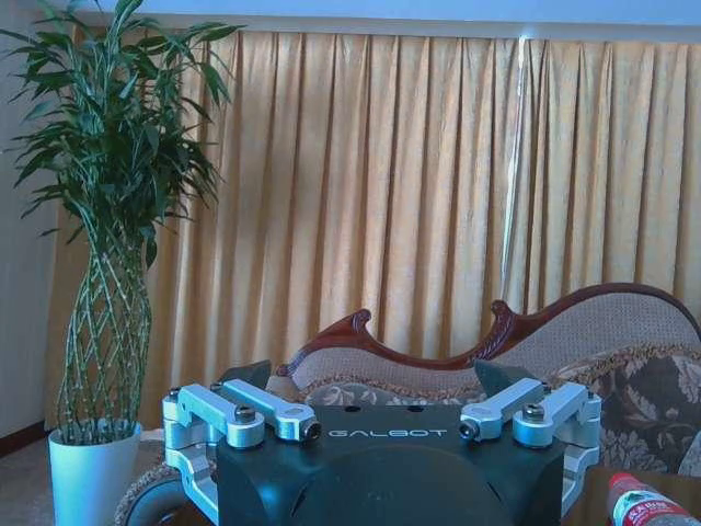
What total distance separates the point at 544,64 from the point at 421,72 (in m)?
0.666

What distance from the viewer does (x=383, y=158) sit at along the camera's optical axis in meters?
2.337

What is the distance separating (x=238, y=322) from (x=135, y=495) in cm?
153.1

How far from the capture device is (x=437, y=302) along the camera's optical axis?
2308 millimetres

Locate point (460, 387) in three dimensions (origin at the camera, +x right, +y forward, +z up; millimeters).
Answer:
(402, 1601, -441)

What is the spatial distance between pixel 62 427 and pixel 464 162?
7.139 feet

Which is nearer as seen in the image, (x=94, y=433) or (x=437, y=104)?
(x=94, y=433)

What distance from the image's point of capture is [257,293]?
2423 millimetres

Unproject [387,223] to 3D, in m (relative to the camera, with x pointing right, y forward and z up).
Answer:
(0.189, 2.349, 0.249)

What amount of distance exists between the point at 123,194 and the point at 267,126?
0.994 metres

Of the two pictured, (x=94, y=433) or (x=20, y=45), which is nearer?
(x=94, y=433)

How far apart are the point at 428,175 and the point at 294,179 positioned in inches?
29.08

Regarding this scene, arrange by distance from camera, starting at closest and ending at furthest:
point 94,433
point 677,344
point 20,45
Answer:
1. point 677,344
2. point 94,433
3. point 20,45

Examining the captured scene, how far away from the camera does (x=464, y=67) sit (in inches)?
91.17

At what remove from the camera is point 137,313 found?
1.788 meters

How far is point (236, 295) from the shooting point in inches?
95.08

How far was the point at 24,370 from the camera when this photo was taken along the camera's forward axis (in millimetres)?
2293

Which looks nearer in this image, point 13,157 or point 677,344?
point 677,344

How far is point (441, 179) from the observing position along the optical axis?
231.2 centimetres

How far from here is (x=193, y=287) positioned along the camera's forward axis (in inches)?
95.19

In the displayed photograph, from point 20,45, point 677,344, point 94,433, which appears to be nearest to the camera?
point 677,344

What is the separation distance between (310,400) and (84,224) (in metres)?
1.150

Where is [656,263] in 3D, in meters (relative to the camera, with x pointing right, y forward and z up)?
(1.603, 2.255, 0.028)
